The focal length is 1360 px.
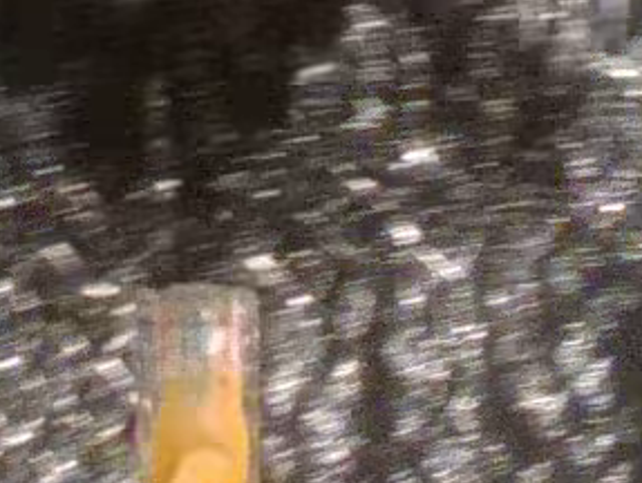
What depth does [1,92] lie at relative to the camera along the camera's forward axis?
0.168 metres

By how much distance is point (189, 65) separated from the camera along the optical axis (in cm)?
17.1

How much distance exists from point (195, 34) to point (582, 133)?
0.175 ft

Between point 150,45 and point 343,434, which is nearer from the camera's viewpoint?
point 150,45

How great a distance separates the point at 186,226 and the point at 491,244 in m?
0.042

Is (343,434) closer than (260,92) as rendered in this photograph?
No

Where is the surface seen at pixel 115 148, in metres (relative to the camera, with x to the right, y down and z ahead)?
(-0.026, -0.012, 0.174)

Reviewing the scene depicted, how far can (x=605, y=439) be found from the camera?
0.680 ft

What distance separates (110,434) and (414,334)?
46 millimetres

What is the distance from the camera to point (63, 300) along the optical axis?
0.181m

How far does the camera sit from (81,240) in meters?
0.178

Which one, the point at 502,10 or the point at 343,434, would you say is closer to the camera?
the point at 502,10

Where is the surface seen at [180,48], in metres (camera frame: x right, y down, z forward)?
(-0.018, -0.024, 0.170)

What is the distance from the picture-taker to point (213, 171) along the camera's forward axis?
0.583ft

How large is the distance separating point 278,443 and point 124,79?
0.059 meters

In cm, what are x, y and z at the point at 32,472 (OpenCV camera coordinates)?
(-4.1, 3.3, 19.2)

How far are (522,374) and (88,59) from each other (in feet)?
0.256

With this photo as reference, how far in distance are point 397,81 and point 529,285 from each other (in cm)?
3.7

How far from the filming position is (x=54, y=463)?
0.630ft

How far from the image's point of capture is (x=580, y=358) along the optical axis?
0.200 m

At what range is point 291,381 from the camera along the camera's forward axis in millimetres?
193
